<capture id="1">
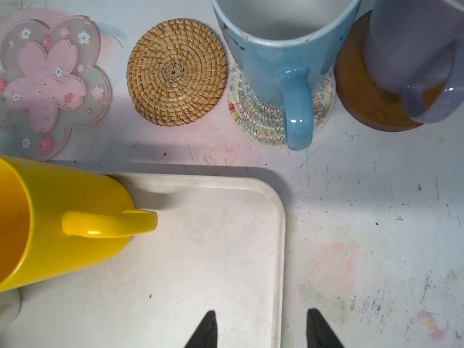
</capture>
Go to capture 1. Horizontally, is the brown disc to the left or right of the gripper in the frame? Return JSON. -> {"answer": "right"}
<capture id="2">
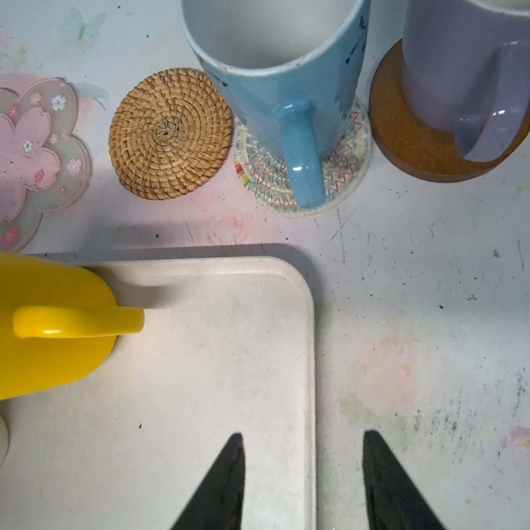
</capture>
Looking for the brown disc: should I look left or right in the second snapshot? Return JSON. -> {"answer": "right"}
